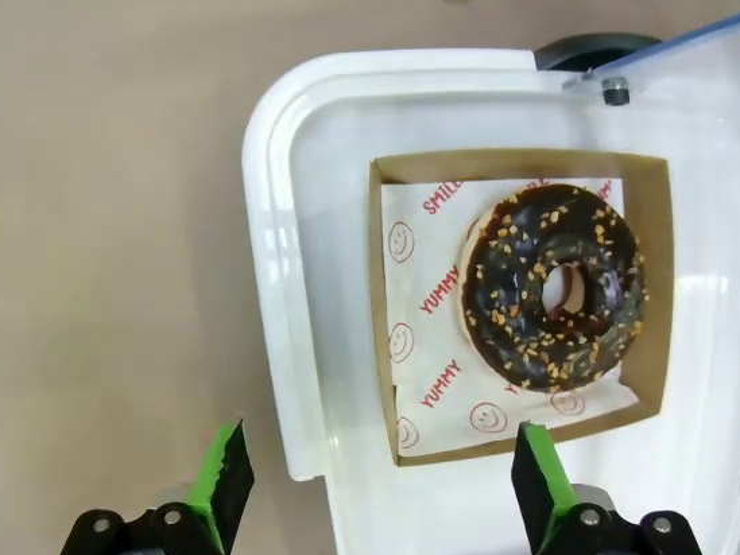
### From the camera, how far is the nut-sprinkled chocolate donut at x=556, y=286, in millimeters? Tell me briefly.
Around 212 millimeters.

### Can you tell if the card box at x=392, y=317 is more than 100 millimeters away from the camera?
Yes.

### Is distance camera to the surface at x=88, y=19 smaller than 300 millimeters?
Yes.

### Is the surface at x=357, y=477 less than 120 millimeters from the camera?
No.

### depth from camera for the surface at x=233, y=404
Use millimeters. Tell me briefly.
Somewhere near 224 millimeters.

### Is the surface at x=469, y=179 at less than 300 millimeters from the camera?
Yes.

